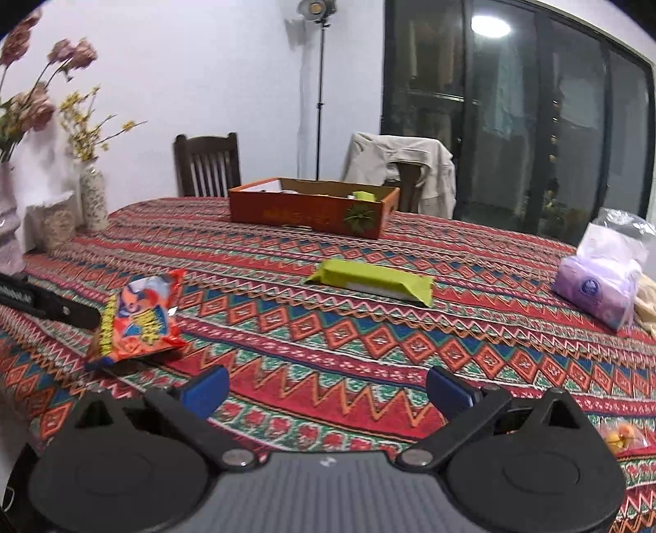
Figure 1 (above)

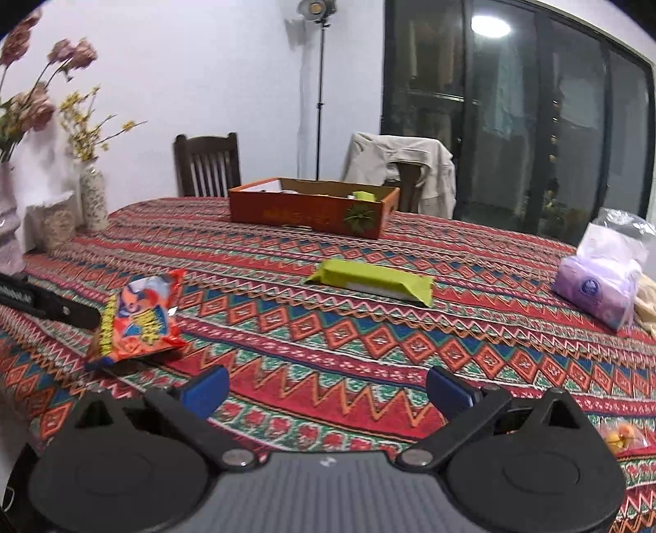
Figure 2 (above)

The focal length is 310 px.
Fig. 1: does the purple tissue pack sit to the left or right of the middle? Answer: right
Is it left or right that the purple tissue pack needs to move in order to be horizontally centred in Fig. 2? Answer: left
